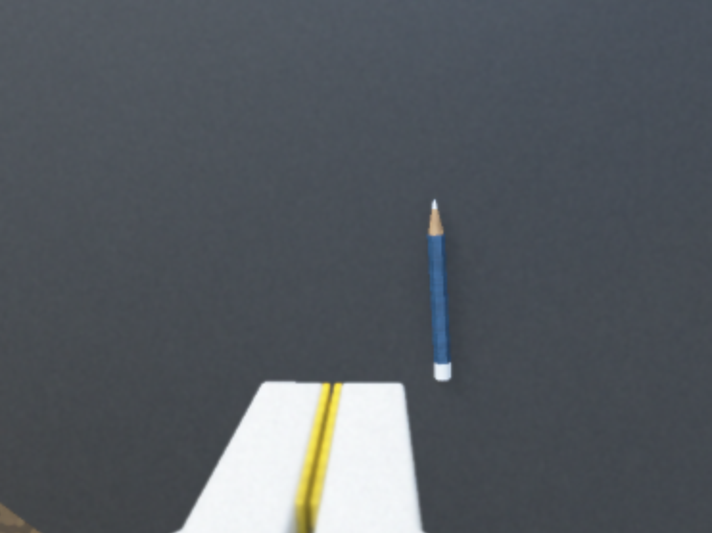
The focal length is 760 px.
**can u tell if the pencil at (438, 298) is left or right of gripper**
right

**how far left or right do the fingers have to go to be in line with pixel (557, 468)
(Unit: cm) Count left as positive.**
-9.4

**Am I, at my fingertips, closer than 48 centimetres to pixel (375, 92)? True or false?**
true

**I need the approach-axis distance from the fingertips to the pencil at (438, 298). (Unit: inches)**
10.7

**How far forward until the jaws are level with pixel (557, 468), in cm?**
27.6

